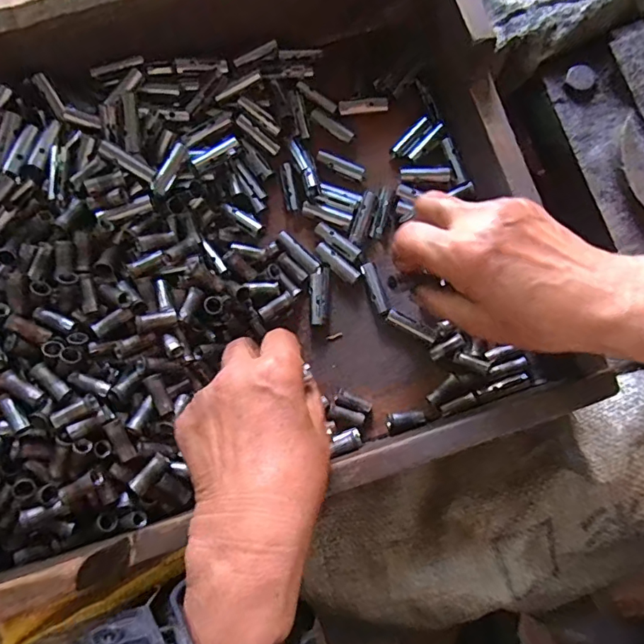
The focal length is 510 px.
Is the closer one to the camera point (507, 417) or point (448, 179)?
point (507, 417)

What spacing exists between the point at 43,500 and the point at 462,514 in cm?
26.4

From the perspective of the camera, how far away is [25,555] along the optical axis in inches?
12.09

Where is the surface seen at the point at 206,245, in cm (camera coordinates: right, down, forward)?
(-8.1, -5.3, 35.3)

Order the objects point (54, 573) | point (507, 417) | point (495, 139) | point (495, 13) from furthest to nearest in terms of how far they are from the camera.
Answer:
point (495, 13), point (495, 139), point (507, 417), point (54, 573)

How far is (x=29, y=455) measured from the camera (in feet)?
0.96

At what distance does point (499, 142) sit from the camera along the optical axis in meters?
0.33

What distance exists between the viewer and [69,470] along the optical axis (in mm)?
299

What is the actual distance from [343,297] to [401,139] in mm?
126

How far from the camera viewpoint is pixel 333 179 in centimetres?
38.1

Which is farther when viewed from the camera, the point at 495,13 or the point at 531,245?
the point at 495,13

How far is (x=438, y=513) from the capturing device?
1.149 ft

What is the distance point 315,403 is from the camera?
30.8 centimetres

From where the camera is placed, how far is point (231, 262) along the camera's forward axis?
34.8 centimetres

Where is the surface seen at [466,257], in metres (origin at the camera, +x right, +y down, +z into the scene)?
(0.074, -0.033, 0.258)

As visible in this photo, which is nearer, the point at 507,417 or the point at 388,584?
the point at 507,417

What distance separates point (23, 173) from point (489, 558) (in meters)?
0.40

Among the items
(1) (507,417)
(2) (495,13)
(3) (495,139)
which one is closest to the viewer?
(1) (507,417)

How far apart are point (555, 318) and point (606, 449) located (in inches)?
5.69

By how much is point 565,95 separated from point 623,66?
0.04 m

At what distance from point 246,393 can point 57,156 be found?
0.678 feet

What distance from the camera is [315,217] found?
37.1 cm

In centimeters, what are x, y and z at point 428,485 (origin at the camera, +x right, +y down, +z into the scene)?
(7.5, 11.5, 35.9)
